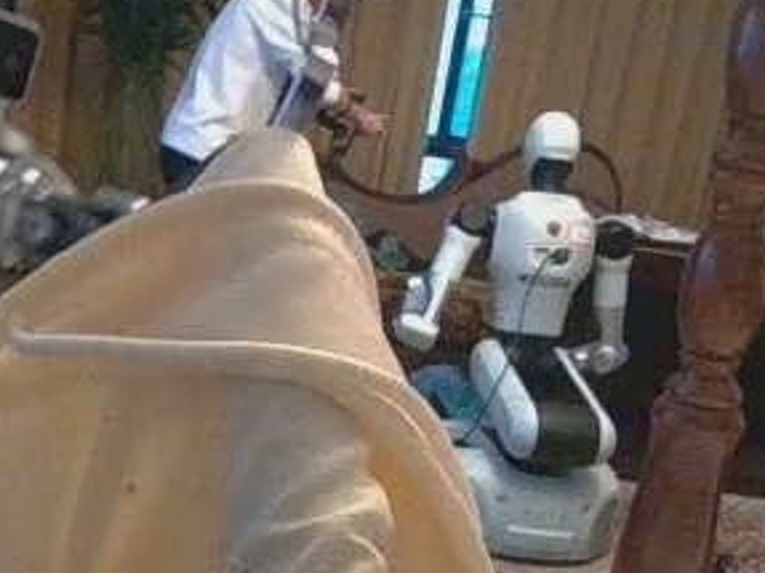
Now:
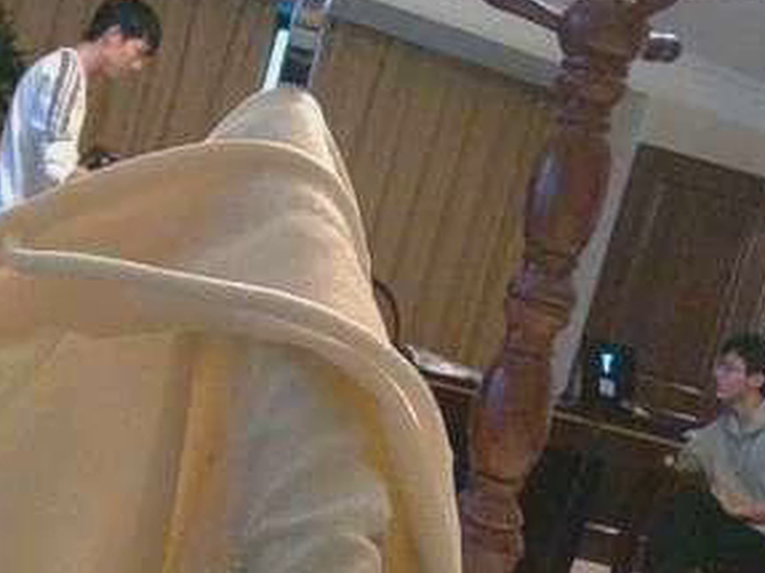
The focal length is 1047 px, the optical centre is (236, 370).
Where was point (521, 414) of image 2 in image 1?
[733, 289]
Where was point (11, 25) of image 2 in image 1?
out of view
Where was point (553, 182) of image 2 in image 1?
[756, 39]
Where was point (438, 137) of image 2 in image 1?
out of view
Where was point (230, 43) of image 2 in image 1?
out of view
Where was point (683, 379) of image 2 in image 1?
out of view
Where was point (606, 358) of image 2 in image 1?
out of view
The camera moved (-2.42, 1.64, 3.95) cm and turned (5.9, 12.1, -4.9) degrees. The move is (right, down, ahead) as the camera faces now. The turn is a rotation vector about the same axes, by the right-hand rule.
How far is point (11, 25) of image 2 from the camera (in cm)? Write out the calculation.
In image 1: out of view, so can't triangulate
Estimated depth ≈ 481.8 cm
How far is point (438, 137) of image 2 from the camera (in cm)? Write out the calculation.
In image 1: out of view, so can't triangulate
Estimated depth ≈ 550.6 cm
